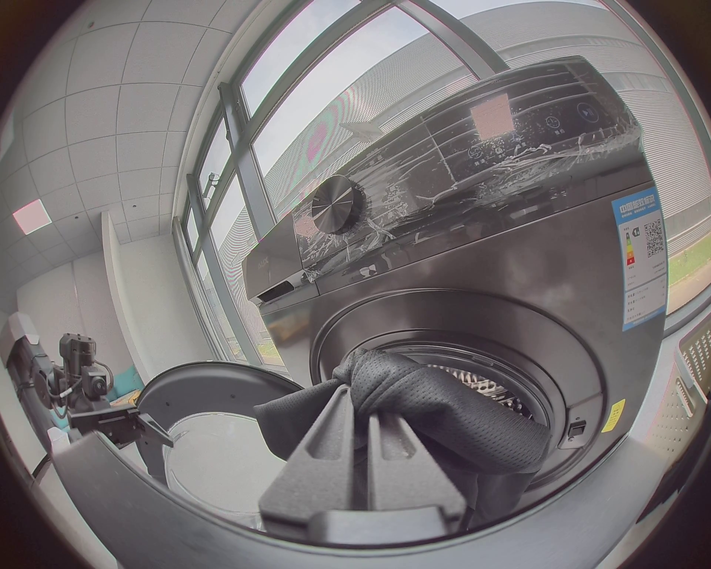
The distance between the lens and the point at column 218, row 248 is 2.127 metres.
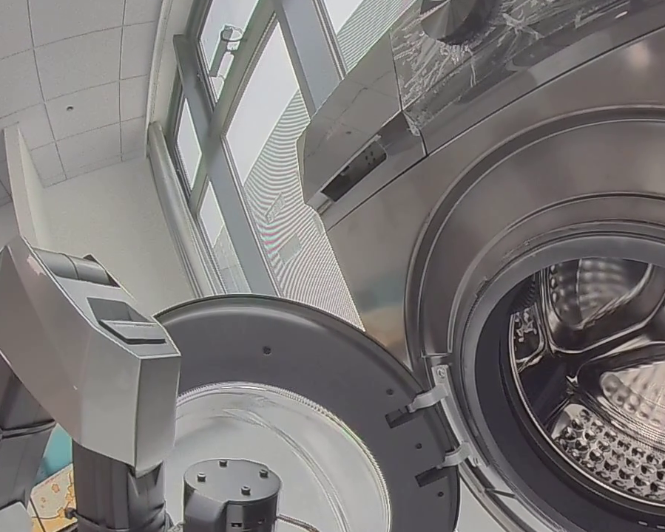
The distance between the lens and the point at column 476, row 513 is 0.401 metres.
